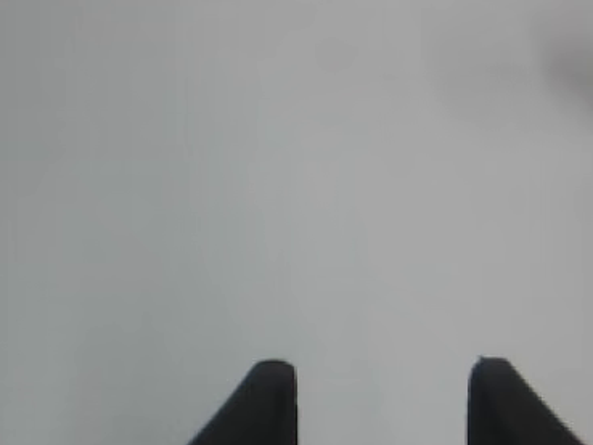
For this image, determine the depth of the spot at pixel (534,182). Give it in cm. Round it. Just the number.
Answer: 47
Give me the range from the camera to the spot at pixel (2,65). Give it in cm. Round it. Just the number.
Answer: 57
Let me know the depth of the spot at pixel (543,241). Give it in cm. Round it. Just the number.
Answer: 44
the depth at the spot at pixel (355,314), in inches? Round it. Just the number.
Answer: 16
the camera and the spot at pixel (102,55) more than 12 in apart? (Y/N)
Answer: Y
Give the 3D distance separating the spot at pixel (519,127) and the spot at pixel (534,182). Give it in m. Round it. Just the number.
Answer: 0.05
